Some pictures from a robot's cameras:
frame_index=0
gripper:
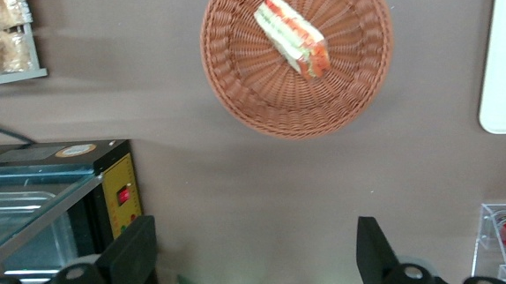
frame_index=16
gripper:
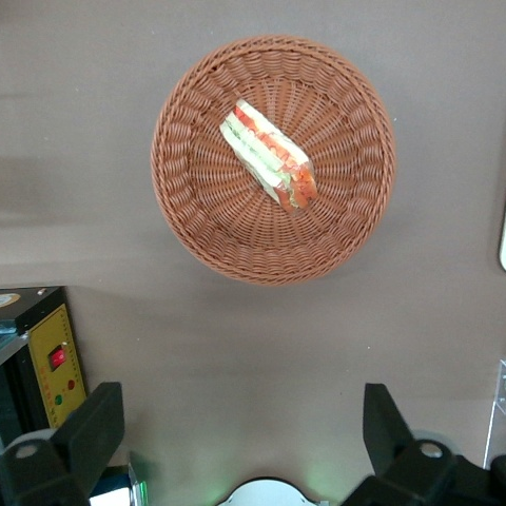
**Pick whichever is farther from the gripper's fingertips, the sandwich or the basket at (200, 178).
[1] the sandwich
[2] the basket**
[2]

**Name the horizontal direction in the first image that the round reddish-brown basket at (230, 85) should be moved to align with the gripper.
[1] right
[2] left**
[1]

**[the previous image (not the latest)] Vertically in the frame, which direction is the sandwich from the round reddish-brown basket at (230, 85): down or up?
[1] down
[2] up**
[2]

